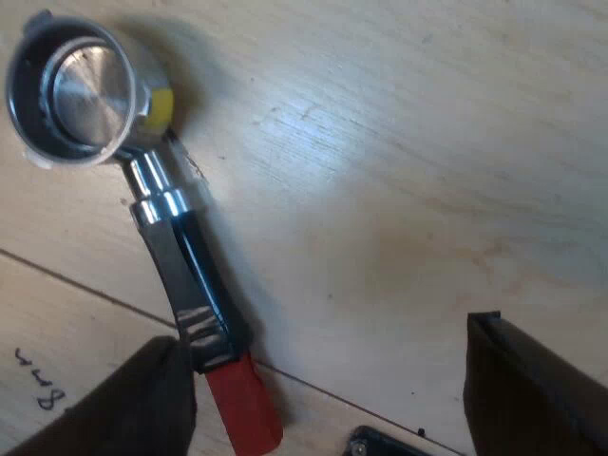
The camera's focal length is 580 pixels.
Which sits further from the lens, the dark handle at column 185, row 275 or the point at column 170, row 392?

The dark handle at column 185, row 275

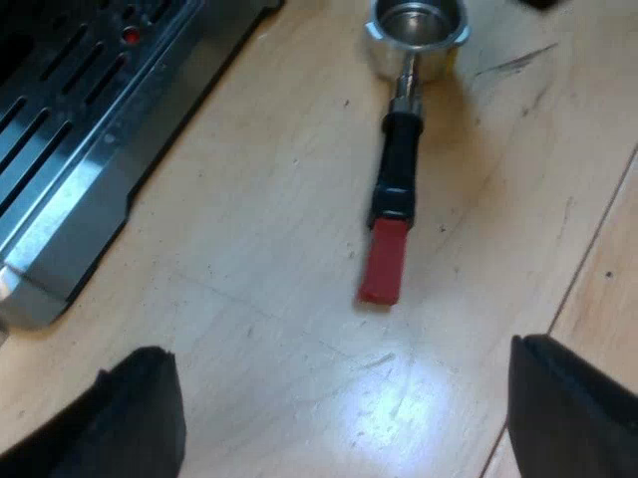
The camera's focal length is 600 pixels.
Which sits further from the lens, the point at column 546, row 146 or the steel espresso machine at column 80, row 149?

The point at column 546, row 146

